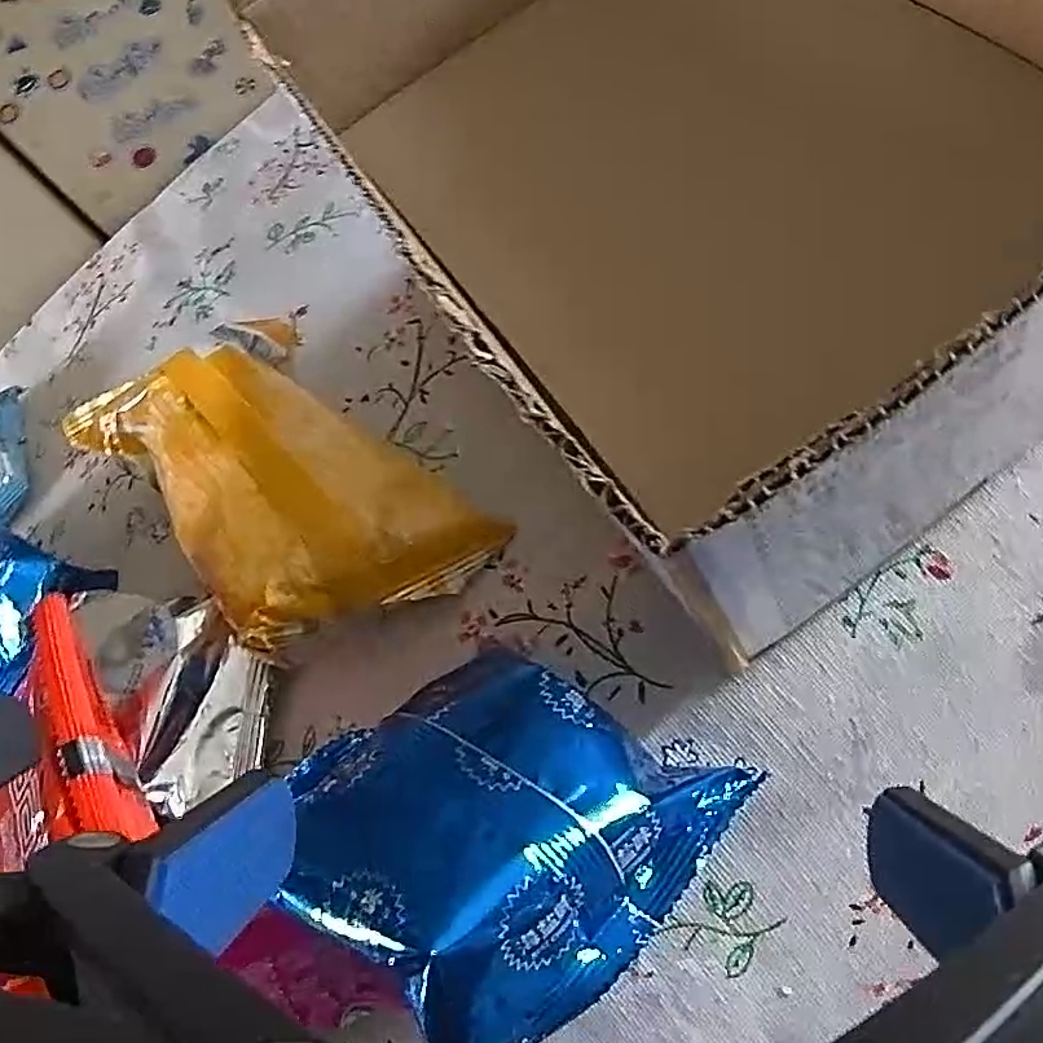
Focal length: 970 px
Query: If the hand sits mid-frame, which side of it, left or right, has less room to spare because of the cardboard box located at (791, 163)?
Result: Right.
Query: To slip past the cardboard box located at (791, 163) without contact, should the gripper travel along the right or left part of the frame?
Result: Left.
